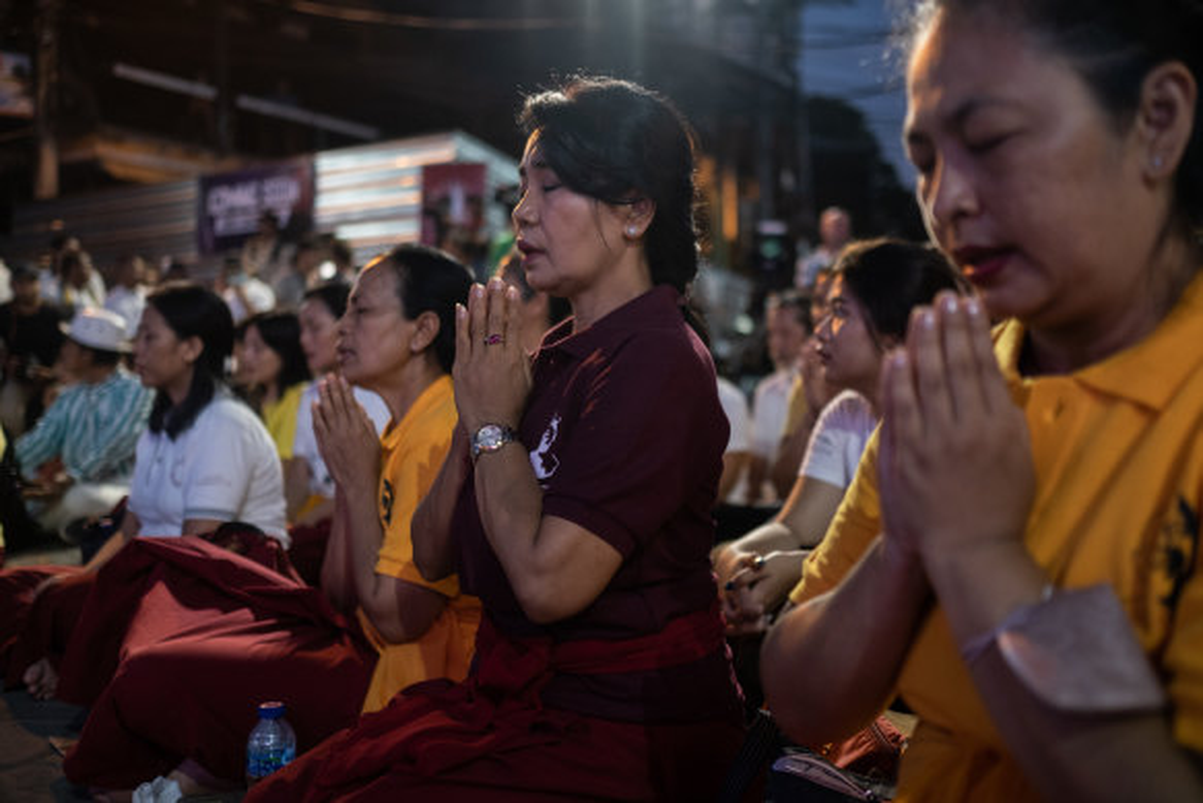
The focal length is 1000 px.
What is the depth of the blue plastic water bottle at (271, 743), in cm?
268.9
